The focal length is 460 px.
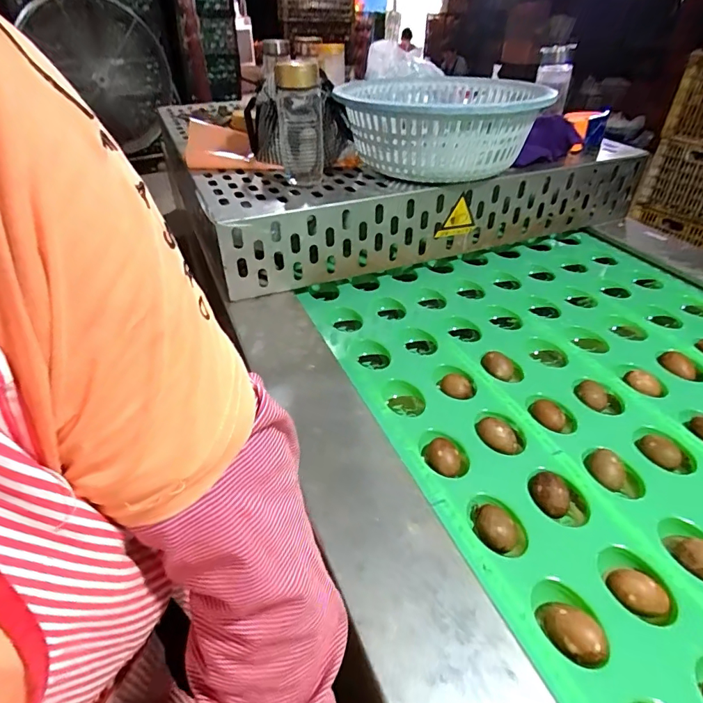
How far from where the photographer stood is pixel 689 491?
49.4cm

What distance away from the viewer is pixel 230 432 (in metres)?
0.20

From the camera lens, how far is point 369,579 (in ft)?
1.30

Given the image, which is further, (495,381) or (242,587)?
(495,381)

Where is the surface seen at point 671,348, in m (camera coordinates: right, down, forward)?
(0.481, -0.005, 0.685)

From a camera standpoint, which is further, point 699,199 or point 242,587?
point 699,199

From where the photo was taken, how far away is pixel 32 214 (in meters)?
0.13

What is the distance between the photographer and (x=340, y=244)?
0.77 meters

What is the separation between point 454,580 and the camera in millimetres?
399

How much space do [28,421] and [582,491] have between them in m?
0.52

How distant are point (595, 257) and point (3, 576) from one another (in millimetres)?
1004

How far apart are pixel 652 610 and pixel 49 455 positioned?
0.48m

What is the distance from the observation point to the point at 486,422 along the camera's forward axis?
55.9 centimetres

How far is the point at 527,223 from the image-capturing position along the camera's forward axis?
0.92m

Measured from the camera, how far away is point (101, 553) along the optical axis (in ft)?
0.64

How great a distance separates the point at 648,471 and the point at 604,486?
0.06 meters

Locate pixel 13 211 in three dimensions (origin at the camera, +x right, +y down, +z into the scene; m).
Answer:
(-0.093, -0.038, 0.125)

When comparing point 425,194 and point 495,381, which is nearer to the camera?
point 495,381

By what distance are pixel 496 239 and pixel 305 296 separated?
15.42 inches

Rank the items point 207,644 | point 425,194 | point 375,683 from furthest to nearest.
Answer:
point 425,194
point 375,683
point 207,644

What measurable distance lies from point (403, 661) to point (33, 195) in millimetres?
380

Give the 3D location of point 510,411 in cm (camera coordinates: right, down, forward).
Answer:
(20.4, 7.7, 58.4)

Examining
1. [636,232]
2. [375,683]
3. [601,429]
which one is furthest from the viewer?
[636,232]
